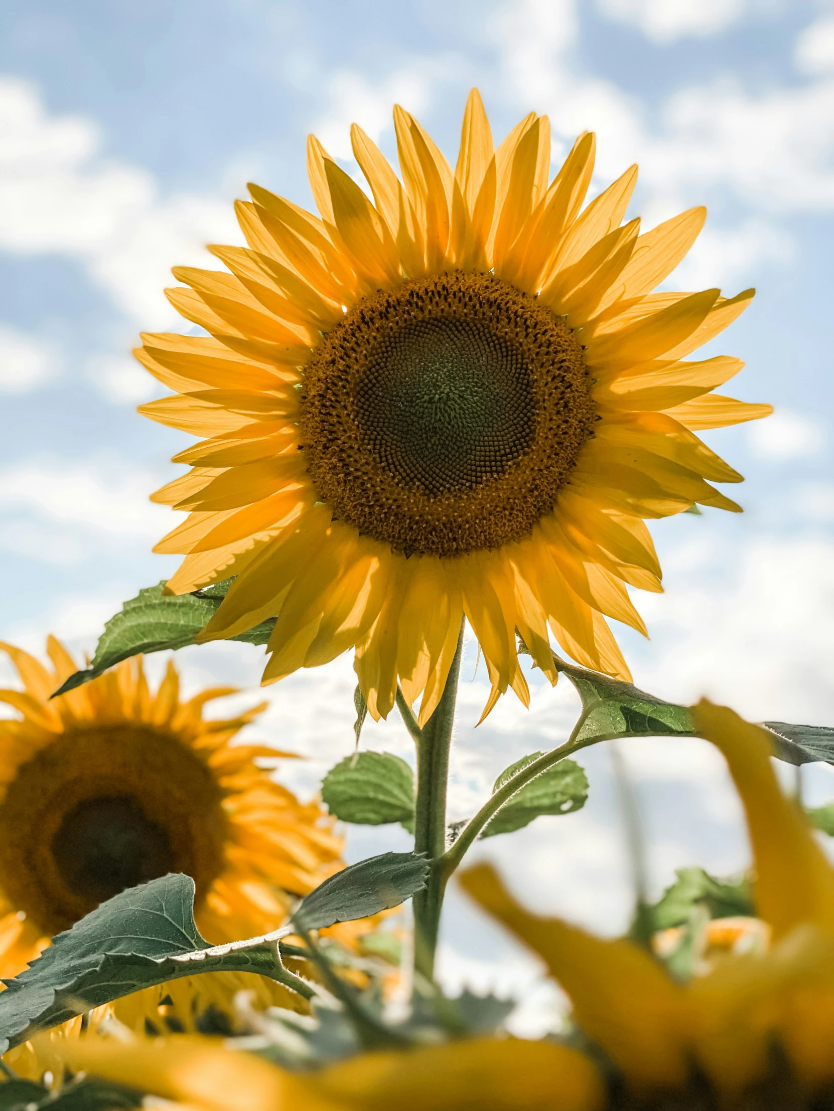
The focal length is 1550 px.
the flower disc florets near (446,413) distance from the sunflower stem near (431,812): 6 inches
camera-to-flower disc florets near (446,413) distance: 23 inches
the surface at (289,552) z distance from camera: 22 inches
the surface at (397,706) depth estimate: 21 inches
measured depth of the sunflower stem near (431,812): 20 inches
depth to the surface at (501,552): 22 inches
